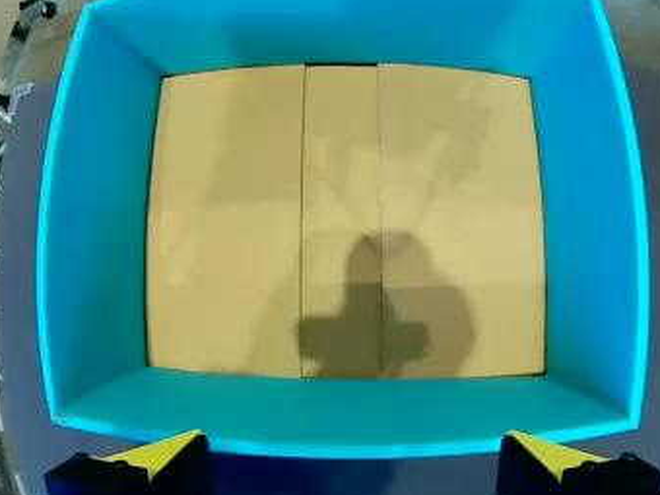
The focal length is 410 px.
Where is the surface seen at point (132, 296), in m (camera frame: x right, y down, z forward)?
(-0.171, 0.039, 0.325)

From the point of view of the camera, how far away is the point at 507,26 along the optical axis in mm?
265

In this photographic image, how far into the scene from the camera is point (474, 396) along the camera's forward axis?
0.864ft

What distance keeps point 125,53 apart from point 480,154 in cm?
32.0

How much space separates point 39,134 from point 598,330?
0.570m

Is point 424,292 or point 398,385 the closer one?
point 398,385

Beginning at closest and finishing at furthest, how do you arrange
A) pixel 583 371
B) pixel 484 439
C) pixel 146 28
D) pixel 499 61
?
pixel 484 439
pixel 583 371
pixel 146 28
pixel 499 61

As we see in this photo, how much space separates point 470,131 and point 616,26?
1.433 metres

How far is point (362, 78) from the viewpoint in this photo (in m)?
0.348

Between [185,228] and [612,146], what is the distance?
0.338 m

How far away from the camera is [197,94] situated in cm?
35.8

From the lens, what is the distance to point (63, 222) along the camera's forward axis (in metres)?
0.235

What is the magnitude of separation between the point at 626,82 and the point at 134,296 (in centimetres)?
54.0

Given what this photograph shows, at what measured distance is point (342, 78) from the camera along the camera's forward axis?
34.9cm

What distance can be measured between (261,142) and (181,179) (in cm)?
7.9

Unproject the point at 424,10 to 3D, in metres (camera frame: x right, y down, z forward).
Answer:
(0.066, -0.178, 0.264)

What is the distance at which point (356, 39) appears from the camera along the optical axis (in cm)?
31.1

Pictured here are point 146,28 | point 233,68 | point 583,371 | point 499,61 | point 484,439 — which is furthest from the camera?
point 233,68

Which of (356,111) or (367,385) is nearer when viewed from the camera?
(367,385)

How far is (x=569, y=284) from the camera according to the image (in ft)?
0.910

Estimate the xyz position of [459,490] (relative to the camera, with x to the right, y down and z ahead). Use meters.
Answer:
(0.117, 0.221, 0.315)

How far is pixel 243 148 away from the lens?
350 millimetres

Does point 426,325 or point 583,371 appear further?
point 426,325
